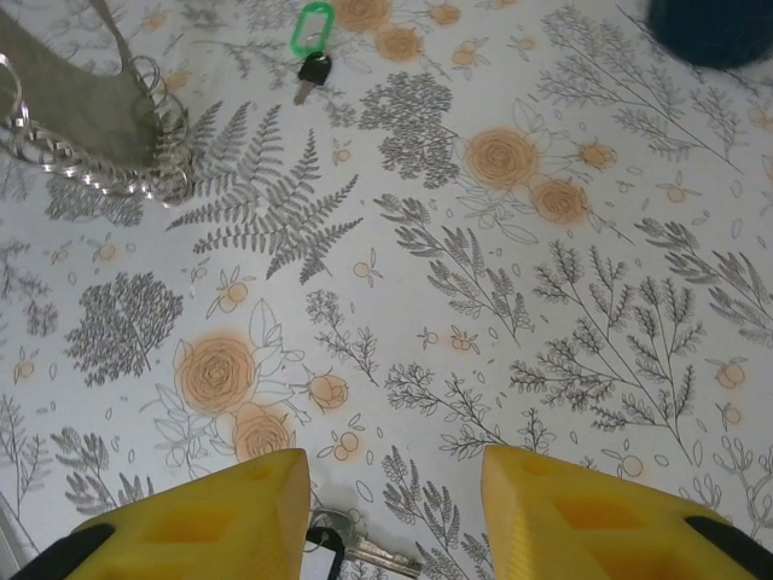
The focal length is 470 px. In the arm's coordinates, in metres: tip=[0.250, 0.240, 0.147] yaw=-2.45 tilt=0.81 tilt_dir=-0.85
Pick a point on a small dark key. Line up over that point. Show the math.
Small dark key: pixel (318, 65)
Spot straight below the gripper: (403, 473)
Error right in the picture ~ -0.048 m
Error up in the picture ~ 0.238 m
Picture right, in the arm's axes = (cos(yaw), sin(yaw)) = (cos(-2.45), sin(-2.45)) = (-0.770, -0.638)
Picture up, in the arm's axes = (-sin(yaw), cos(yaw)) = (0.638, -0.770)
Move = error right * picture right + error up * picture up = -0.048 * (-0.770, -0.638) + 0.238 * (0.638, -0.770) = (0.189, -0.153) m
Goal = tip + move = (0.250, 0.240) + (0.189, -0.153) = (0.439, 0.087) m
Distance to move = sqrt(0.189**2 + (-0.153)**2) = 0.243 m
Lined up before moving (within 0.02 m)? 0.243 >= 0.02, so no
